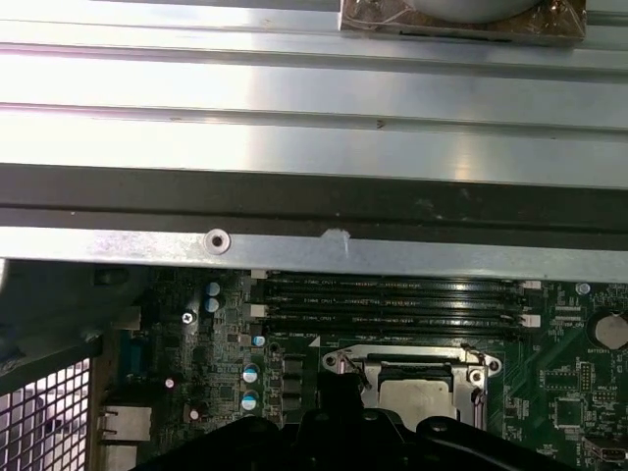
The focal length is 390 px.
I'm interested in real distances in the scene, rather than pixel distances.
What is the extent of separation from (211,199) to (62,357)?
13.5cm

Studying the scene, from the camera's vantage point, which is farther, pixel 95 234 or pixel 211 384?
pixel 211 384

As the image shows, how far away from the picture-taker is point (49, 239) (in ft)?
0.25

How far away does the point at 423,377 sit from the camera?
216 mm

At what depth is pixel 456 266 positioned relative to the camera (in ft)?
0.25

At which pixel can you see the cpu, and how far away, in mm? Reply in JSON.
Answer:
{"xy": [416, 396], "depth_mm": 213}

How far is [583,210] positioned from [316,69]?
214mm

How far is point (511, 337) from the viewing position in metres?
0.22

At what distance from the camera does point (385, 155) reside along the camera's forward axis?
25.4 centimetres

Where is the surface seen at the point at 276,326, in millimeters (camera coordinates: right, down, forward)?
(-20, 49, 220)

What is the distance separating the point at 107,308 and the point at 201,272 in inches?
2.89

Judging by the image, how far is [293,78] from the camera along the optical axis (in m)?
0.25

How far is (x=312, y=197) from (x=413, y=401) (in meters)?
0.18

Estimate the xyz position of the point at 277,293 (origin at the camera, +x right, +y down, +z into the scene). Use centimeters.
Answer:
(-1.9, 3.0, 21.5)

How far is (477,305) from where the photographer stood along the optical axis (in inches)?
8.74

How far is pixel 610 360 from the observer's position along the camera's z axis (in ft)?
0.74

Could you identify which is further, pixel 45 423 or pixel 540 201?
pixel 45 423
